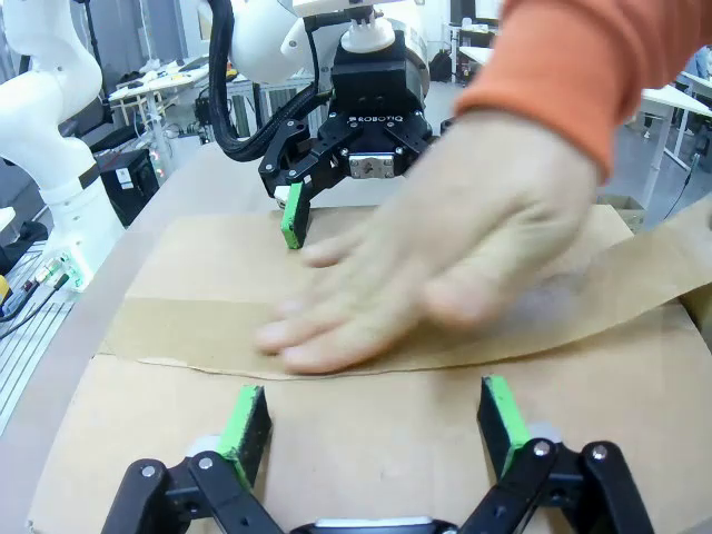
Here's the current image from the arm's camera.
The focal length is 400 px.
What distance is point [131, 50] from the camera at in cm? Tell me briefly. Somewhere near 359.2 cm.
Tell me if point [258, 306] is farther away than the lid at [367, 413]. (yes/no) yes
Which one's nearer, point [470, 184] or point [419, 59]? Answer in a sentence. Point [470, 184] sits closer.
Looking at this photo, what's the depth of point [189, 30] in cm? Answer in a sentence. The depth is 425.6 cm.
